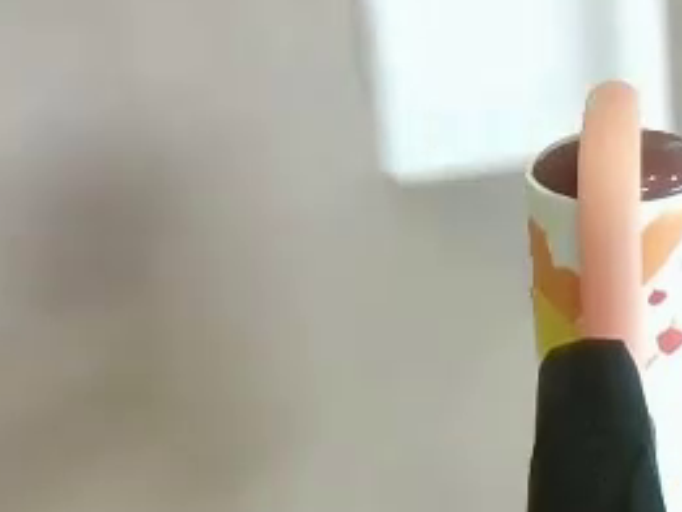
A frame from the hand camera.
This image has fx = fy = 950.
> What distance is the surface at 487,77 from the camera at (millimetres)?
Roughly 358 mm.
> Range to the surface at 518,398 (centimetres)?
Roughly 45.5 cm.
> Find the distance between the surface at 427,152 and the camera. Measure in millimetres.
Roughly 365 mm.
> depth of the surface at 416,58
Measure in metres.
Roughly 0.356 m.
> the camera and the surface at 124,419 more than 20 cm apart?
Yes.
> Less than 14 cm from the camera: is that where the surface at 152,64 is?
No.
